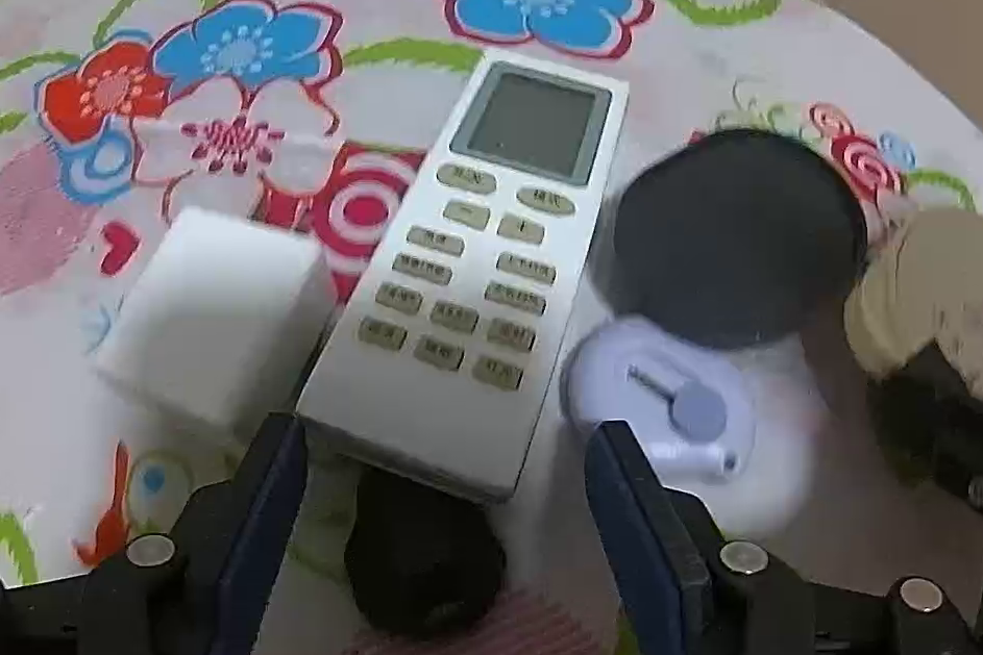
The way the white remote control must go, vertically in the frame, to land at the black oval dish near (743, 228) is up.
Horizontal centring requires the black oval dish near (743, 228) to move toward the left.
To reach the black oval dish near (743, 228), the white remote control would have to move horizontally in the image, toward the right.
